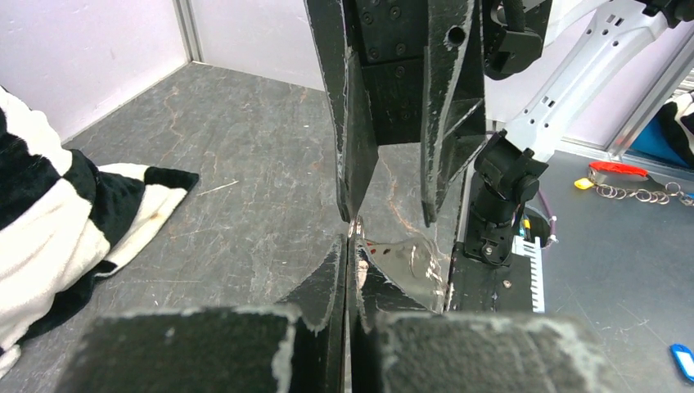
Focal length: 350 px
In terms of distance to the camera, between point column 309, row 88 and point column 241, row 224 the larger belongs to point column 309, row 88.
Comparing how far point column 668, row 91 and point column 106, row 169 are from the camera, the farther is point column 668, row 91.
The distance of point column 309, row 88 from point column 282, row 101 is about 0.08 meters.
